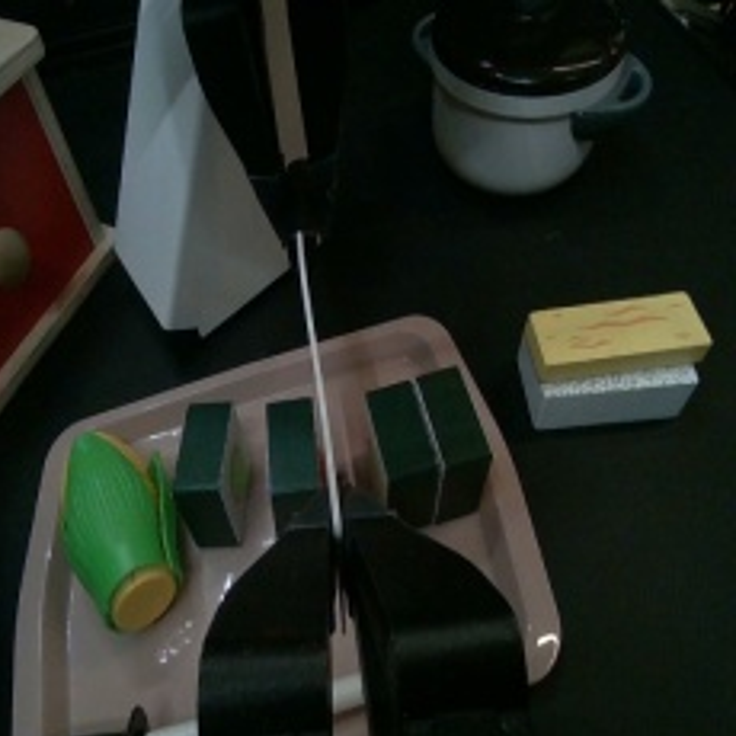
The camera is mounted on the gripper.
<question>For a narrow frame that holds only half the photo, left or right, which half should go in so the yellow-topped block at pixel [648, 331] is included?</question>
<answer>right</answer>
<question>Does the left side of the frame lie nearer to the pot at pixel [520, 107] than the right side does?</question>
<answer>no</answer>
